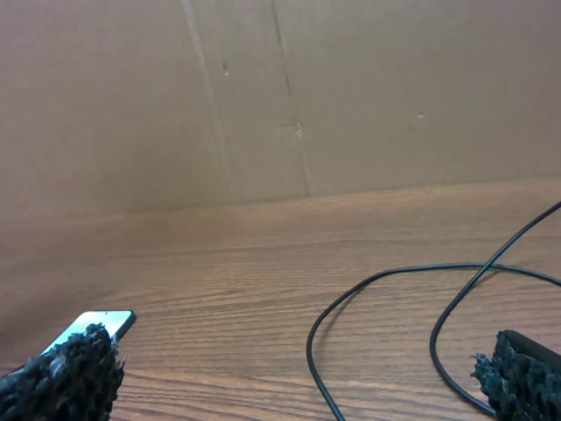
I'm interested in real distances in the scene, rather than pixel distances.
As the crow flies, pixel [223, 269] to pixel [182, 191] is 27 cm.
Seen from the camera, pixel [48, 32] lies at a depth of 67 cm.
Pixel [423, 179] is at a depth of 59 cm.
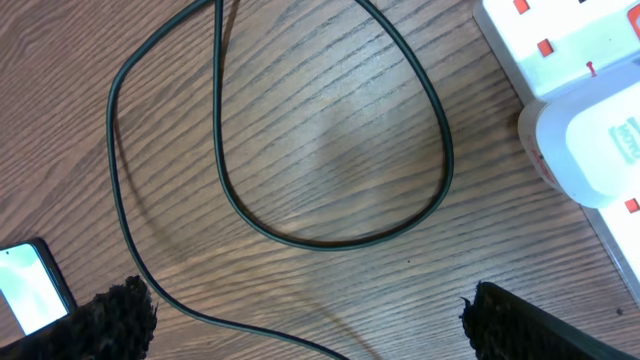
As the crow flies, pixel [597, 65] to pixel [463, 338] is 18 cm.
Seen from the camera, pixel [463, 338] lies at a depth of 22 cm.
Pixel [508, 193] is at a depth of 19 cm.
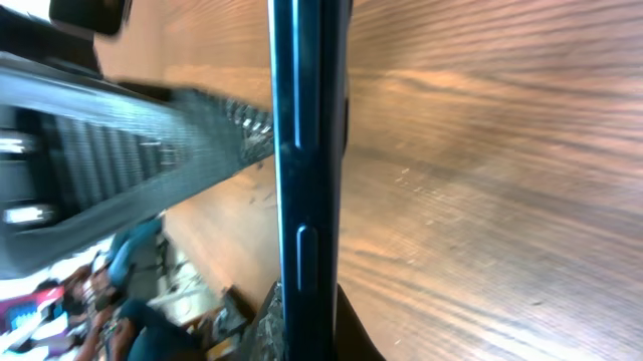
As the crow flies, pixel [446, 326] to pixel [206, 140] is 25 cm.
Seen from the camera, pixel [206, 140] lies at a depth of 10 cm.
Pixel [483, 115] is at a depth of 23 cm.
